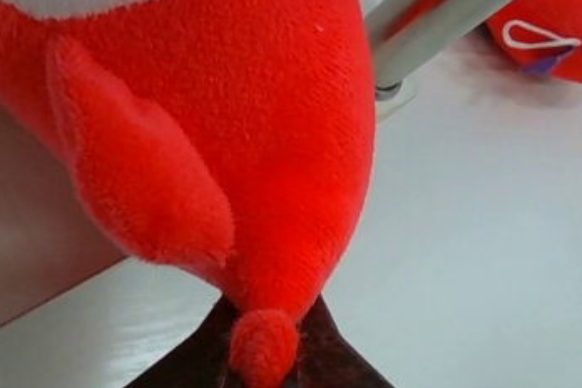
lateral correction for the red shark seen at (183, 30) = left
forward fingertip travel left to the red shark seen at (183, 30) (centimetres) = 2
